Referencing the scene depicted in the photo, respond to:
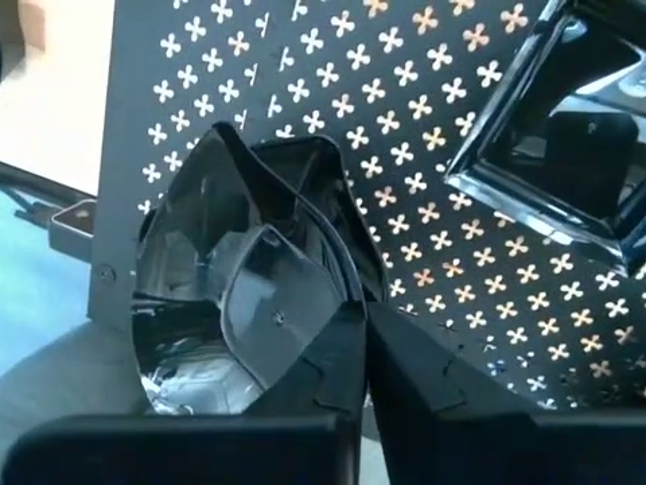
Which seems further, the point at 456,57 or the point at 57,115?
the point at 57,115

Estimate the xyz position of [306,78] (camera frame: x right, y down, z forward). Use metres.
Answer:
(-0.005, -0.054, 0.144)

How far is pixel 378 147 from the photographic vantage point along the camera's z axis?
146 mm

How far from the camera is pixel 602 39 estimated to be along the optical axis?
0.113m

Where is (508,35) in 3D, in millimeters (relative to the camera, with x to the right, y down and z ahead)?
(53, -60, 124)

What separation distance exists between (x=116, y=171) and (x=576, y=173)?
6.54 inches

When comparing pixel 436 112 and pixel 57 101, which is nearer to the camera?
pixel 436 112

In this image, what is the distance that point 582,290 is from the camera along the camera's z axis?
148mm

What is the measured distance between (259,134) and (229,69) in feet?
0.077

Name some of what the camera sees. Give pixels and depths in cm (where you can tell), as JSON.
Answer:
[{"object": "perforated tray", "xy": [428, 175], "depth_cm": 14.6}, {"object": "glossy black wavy-edged plate", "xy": [225, 282]}]

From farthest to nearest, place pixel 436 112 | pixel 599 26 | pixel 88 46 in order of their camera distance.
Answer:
1. pixel 88 46
2. pixel 436 112
3. pixel 599 26

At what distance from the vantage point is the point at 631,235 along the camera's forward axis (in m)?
0.127

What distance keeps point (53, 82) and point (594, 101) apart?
14.64 inches

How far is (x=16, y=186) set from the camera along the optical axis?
378 millimetres

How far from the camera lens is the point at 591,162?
0.406 feet

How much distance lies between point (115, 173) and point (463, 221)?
0.452 feet

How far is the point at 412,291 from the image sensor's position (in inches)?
6.47

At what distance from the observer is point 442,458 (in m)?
0.055
